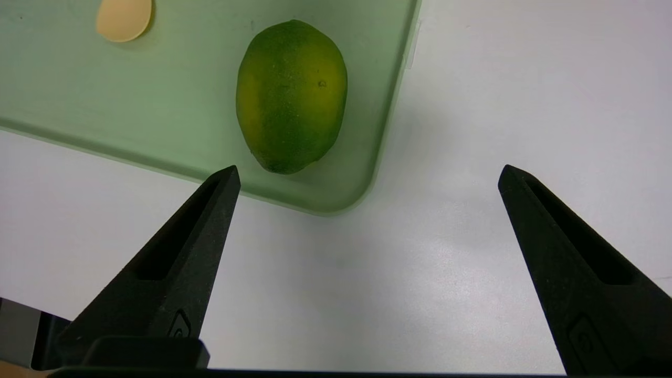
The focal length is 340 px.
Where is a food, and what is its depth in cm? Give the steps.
Pixel: (292, 75)
Edges: (284, 173), (298, 20)
Size in pixels = √((298 − 284)² + (173 − 20)²) = 154 px
Physical size ≈ 8.1 cm
Distance from the camera = focal length × physical size ÷ size in pixels = 340 × 8.1 ÷ 154 = 17.9 cm
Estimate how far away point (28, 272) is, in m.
0.278
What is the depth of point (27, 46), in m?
0.256
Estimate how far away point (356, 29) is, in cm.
22.3
